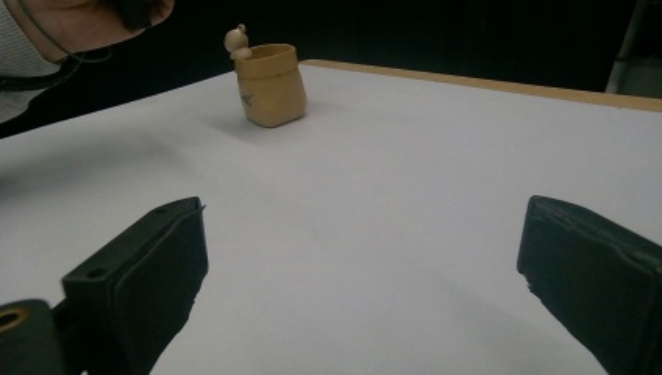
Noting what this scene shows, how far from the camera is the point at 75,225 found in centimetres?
27.0

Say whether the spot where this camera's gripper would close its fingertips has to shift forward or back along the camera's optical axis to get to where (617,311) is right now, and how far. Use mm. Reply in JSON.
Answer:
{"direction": "back", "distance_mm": 49}

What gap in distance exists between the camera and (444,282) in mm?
184

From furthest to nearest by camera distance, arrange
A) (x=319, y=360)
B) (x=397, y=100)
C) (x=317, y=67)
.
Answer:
(x=317, y=67)
(x=397, y=100)
(x=319, y=360)

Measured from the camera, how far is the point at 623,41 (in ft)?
4.197

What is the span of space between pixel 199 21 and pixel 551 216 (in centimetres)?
86.5

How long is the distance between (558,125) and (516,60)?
1.366 m

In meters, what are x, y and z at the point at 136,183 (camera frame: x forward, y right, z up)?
(0.318, -0.182, 0.003)

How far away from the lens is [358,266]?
7.92 inches

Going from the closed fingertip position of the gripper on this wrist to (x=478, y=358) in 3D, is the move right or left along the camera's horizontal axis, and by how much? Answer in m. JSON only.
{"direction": "right", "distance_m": 0.056}

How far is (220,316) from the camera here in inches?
7.13

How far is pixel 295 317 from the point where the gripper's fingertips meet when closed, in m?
0.092

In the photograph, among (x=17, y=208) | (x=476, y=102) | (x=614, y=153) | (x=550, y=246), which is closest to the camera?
(x=550, y=246)

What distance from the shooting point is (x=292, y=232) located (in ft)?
0.770

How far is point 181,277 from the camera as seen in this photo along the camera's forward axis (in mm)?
77

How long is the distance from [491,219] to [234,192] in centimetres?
19.7

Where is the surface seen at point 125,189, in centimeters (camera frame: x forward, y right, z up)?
(31.1, -18.8, -0.2)

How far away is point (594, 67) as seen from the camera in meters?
1.399

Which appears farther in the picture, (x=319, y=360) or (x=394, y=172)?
(x=394, y=172)

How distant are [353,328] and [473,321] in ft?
0.190

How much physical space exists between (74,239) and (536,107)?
17.44 inches

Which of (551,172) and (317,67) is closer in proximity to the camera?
(551,172)

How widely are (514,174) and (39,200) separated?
413 millimetres

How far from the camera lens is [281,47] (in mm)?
400

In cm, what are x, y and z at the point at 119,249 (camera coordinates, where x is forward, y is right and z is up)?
(6.5, -4.1, -1.2)

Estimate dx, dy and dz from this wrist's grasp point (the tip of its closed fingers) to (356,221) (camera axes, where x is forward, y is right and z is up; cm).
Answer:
(12.4, 0.9, -1.7)

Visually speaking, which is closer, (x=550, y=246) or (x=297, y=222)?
(x=550, y=246)
